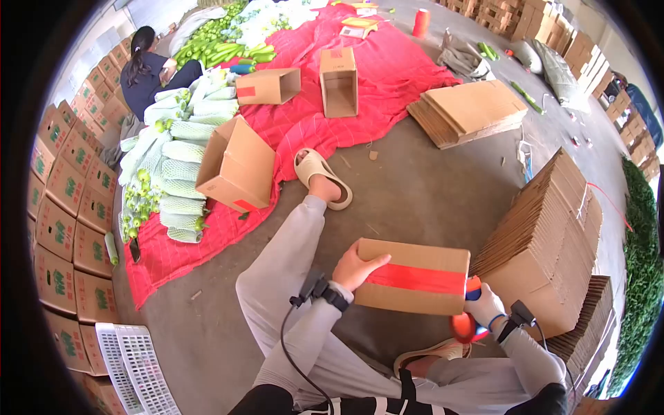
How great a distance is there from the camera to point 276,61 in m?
1.169

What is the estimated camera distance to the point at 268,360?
0.286 m

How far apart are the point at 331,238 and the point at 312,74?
98.7cm

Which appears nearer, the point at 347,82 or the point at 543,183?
the point at 543,183

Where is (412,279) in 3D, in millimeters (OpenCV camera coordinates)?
(131, 145, 426)

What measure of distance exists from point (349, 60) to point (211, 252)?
0.950m

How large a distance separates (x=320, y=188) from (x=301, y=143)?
28.6cm

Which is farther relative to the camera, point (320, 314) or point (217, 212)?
point (217, 212)

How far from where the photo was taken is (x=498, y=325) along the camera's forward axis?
31.5cm

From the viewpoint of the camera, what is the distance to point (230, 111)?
2.648ft

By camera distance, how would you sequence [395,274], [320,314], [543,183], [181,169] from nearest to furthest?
[320,314]
[395,274]
[543,183]
[181,169]

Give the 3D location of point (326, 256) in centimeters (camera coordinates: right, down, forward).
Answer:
(-7.9, 14.7, 68.4)

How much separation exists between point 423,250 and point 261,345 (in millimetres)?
414

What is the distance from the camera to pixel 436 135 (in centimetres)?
79.4

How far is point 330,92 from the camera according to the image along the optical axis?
970 millimetres

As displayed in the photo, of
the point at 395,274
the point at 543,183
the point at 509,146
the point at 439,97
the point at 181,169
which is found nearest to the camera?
the point at 395,274

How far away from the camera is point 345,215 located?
75.8 cm

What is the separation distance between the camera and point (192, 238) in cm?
67.2

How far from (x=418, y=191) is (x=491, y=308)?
20.50 inches

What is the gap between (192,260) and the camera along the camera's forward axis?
0.668 metres

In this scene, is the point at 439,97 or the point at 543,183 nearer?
the point at 543,183

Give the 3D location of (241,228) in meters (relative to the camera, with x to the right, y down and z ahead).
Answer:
(-0.409, 0.064, 0.722)

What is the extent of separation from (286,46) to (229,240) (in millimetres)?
1567
